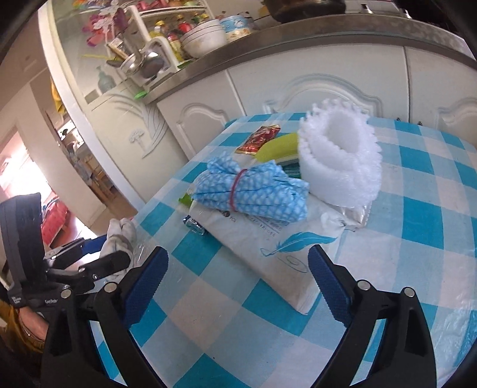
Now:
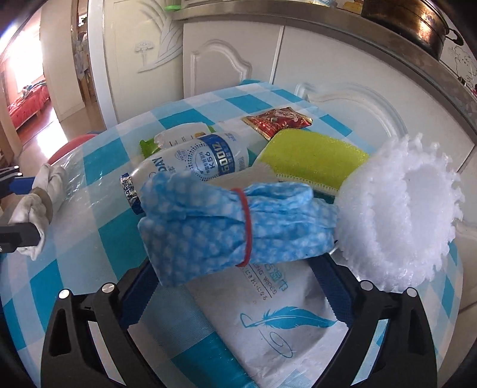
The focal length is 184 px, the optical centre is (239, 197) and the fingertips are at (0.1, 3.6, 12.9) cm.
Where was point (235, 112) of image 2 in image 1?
[229, 150]
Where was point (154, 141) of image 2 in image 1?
[188, 194]
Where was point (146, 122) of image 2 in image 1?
[174, 184]
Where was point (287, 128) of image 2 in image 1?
[266, 141]
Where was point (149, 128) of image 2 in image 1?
[178, 187]
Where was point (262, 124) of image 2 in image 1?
[248, 147]
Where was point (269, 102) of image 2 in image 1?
[249, 130]
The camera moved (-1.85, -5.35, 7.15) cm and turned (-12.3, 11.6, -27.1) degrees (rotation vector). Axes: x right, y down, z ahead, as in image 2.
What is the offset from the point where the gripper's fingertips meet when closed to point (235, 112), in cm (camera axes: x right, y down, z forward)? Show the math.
Match in image 1: (229, 150)
Lens distortion: too large to triangulate
Depth ≈ 23.8 cm
Right of the camera ≈ -0.6 cm
Down from the camera ≈ -11.9 cm
From the fingertips = (right, down, depth) − fingertips = (-0.6, -11.9, 23.8) − (0.1, 3.6, 12.9) = (-0.7, -15.5, 10.9) cm
Between the fingers? no
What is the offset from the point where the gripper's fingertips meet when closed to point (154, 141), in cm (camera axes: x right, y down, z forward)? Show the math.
Match in image 1: (188, 194)
Lens distortion: too large to triangulate
Depth ≈ 16.2 cm
Right of the camera ≈ -8.4 cm
Down from the camera ≈ -5.5 cm
From the fingertips = (right, down, depth) − fingertips = (-8.4, -5.5, 16.2) − (0.1, 3.6, 12.9) = (-8.5, -9.1, 3.3) cm
Between the fingers? no
